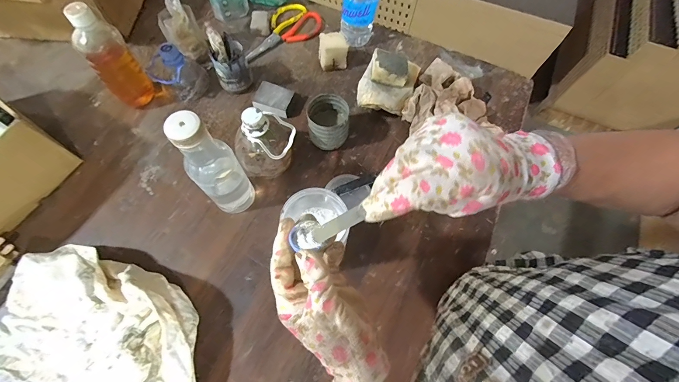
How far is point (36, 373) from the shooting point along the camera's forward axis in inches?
15.95

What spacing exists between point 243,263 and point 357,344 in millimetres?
275

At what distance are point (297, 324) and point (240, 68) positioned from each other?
45.8 centimetres

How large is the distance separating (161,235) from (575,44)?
5.515ft

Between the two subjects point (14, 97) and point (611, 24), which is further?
point (611, 24)

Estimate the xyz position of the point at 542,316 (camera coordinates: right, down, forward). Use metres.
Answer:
(0.154, 0.095, 0.232)

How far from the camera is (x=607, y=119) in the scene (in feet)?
4.314

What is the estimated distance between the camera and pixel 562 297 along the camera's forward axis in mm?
231

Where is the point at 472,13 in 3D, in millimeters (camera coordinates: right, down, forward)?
(510, -679, 1172)

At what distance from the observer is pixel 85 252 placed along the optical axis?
439mm

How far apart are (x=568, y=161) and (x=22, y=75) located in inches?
34.73

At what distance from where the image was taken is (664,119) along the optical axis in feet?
3.895

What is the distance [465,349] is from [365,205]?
6.53 inches

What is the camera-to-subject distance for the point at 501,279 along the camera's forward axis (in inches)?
12.71

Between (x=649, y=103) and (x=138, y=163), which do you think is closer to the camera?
(x=138, y=163)

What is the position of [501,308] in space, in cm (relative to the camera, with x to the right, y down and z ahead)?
(14.5, 10.5, 27.3)

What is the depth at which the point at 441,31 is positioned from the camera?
130.1 cm

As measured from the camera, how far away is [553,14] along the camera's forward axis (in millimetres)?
1296

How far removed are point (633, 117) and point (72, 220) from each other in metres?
1.832

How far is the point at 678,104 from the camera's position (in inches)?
44.24

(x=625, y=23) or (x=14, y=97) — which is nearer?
(x=14, y=97)

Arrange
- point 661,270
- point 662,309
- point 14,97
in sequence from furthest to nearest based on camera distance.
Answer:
point 14,97
point 661,270
point 662,309

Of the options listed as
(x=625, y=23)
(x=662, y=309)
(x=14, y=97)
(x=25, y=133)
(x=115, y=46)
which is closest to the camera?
(x=662, y=309)
